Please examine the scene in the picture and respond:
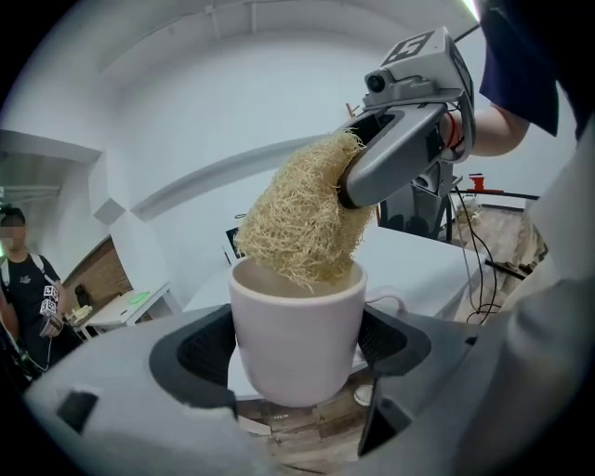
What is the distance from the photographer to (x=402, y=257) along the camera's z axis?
1.266ft

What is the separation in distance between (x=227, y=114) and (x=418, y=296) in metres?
1.478

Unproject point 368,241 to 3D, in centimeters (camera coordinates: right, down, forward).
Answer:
(31.0, 2.2, 57.3)

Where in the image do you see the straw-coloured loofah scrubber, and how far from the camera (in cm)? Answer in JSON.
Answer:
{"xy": [303, 218], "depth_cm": 5.5}

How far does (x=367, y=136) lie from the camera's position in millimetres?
104

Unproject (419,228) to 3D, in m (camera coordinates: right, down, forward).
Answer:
(0.682, -0.044, 0.637)

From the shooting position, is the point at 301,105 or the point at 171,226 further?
the point at 171,226

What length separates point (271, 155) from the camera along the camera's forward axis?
107.8 cm

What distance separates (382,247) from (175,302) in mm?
1578

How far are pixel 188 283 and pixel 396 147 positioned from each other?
167.0cm

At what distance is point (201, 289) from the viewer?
0.597 meters

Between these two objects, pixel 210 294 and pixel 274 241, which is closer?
pixel 274 241

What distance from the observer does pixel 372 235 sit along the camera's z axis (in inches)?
24.22

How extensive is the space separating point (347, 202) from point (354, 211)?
11mm

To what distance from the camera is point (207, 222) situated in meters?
1.095

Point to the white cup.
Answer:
[295,331]

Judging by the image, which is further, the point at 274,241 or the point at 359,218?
the point at 359,218

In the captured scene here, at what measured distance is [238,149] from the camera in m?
0.903

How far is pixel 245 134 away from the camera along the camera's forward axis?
889 mm
